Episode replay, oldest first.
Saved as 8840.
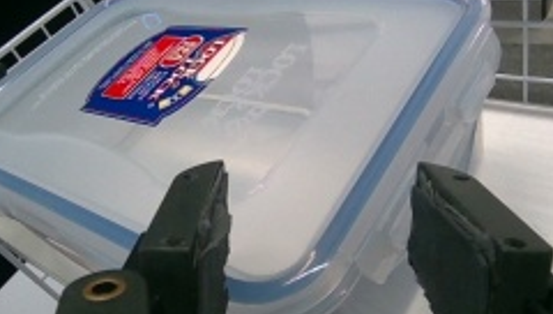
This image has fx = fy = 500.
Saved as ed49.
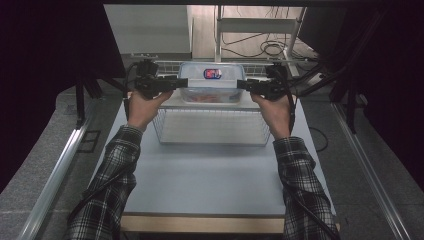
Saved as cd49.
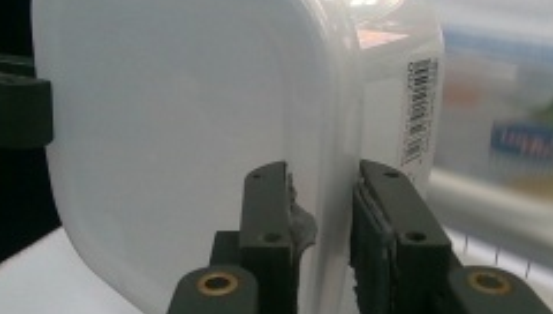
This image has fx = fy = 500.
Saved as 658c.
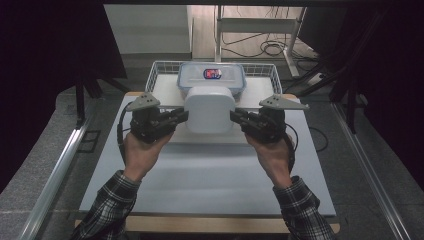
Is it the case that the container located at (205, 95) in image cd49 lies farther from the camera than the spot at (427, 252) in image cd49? yes
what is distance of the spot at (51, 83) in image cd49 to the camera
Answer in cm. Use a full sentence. The spot at (51, 83) in image cd49 is at a depth of 17 cm.
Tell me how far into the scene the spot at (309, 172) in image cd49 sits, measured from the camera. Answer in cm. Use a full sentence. The spot at (309, 172) in image cd49 is at a depth of 10 cm.
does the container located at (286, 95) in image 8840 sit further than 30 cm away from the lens no
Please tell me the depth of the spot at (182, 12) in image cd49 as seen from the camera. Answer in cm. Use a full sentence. The estimated depth of the spot at (182, 12) in image cd49 from the camera is 12 cm.
